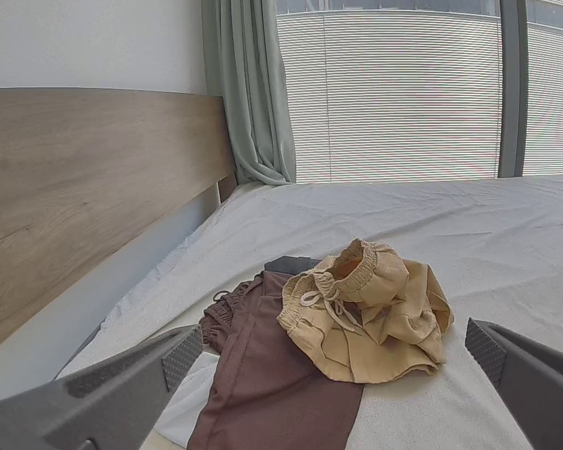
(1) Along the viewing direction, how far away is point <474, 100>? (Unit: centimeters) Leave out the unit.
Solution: 127
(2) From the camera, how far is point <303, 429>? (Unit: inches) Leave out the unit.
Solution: 13
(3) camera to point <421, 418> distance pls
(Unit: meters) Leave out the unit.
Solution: 0.32
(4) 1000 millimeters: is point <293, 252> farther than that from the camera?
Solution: no
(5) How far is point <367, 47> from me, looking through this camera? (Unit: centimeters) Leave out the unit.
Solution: 126
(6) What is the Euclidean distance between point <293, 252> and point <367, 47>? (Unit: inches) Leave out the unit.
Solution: 46
